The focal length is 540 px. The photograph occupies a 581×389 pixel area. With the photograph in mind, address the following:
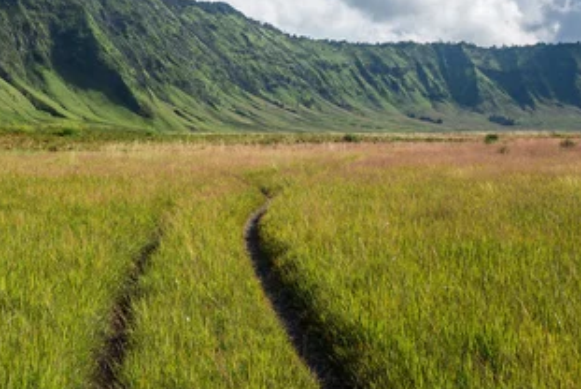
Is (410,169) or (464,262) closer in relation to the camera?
(464,262)

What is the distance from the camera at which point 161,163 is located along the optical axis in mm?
22655

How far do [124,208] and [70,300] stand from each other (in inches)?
238

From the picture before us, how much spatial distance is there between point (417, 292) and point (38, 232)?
579 cm

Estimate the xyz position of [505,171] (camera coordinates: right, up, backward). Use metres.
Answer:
(7.76, 0.94, -21.17)

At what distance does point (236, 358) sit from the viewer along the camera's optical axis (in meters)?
4.47

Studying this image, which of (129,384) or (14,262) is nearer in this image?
(129,384)

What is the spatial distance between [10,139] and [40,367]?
2572 inches

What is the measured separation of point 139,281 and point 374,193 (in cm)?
899

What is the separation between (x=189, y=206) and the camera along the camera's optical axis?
11.7 metres

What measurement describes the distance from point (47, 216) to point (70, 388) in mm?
6727

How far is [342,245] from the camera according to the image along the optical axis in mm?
8342

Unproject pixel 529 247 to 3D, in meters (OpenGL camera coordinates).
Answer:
(3.35, -0.73, -8.35)

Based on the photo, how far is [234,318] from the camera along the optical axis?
17.7 feet

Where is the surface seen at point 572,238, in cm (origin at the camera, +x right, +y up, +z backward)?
(427, -64, -909)

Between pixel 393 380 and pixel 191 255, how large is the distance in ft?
12.9

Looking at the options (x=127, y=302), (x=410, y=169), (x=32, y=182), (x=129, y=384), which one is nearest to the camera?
(x=129, y=384)

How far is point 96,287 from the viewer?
19.8 feet

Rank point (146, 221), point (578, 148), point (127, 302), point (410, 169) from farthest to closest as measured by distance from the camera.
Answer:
point (578, 148)
point (410, 169)
point (146, 221)
point (127, 302)

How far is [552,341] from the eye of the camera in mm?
4747

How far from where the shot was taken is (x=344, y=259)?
292 inches

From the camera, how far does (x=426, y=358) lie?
458 centimetres

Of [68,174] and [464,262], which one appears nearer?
[464,262]
